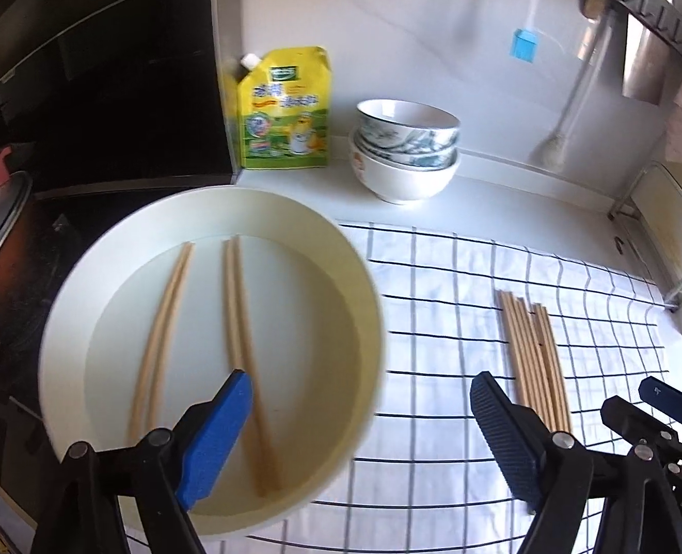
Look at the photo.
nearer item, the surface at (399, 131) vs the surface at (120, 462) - the surface at (120, 462)
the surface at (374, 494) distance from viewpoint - 201 mm
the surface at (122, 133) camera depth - 346 mm
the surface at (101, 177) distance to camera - 408 mm
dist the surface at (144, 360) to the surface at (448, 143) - 368 mm
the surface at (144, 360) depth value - 229 mm
